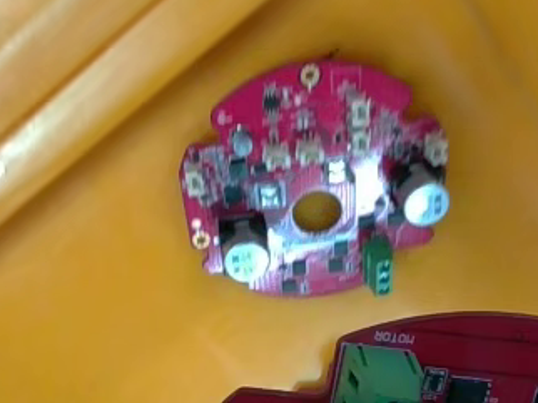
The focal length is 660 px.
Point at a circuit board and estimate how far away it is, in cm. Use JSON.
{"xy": [299, 179], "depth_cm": 22.4}
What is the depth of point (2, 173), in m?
0.161
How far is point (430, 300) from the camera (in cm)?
26.0
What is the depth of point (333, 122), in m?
0.214
